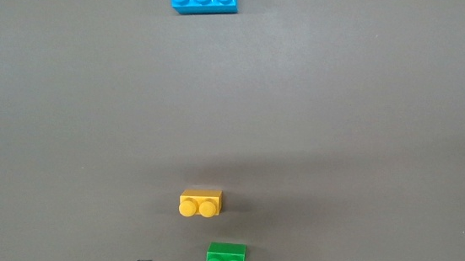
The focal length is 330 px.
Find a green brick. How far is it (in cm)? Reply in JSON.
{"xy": [224, 256], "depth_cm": 53.6}
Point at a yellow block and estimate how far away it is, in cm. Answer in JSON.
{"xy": [203, 203], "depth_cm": 51.4}
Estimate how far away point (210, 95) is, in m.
0.537
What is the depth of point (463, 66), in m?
0.543
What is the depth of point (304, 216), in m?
0.576
